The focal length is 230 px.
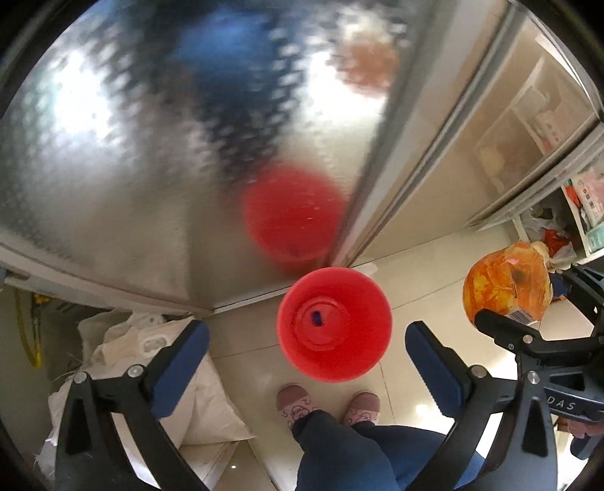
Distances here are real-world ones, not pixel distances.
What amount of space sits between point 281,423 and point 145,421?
0.664 meters

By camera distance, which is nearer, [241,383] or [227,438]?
[227,438]

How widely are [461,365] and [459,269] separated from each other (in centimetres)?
78.2

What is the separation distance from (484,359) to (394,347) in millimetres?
404

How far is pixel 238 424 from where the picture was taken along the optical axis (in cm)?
44.0

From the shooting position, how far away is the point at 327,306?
562 millimetres

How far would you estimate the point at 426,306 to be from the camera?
0.634 meters

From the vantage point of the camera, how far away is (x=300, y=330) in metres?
0.544

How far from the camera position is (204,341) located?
9.7 cm

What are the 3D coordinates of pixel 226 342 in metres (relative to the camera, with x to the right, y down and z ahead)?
(-0.221, 0.251, 0.601)

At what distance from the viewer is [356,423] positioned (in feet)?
1.531

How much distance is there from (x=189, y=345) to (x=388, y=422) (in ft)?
2.300

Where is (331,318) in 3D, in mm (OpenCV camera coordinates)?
(68, 158, 554)

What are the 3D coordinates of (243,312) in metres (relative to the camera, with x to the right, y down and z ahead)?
(-0.172, 0.166, 0.631)

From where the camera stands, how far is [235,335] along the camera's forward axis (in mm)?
609

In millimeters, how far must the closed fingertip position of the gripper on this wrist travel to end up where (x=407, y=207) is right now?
260

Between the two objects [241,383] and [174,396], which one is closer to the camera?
[174,396]

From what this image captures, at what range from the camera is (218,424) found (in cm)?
41.8

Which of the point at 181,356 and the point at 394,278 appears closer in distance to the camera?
the point at 181,356

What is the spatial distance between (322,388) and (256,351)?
21.3 centimetres

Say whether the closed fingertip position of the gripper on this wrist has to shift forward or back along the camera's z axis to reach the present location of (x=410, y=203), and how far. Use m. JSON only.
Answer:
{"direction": "forward", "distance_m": 0.175}

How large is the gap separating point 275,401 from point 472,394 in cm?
64.5

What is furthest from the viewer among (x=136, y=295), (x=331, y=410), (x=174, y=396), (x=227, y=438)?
(x=331, y=410)

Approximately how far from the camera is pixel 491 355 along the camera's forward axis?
22.88 inches

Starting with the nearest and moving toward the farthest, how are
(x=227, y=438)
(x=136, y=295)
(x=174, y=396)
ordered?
(x=174, y=396), (x=136, y=295), (x=227, y=438)

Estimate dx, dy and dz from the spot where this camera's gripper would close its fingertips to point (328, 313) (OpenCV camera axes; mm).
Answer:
(62, 111, 427)

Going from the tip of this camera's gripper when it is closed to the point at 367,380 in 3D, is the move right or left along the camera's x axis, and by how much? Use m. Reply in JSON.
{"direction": "right", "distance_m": 0.178}
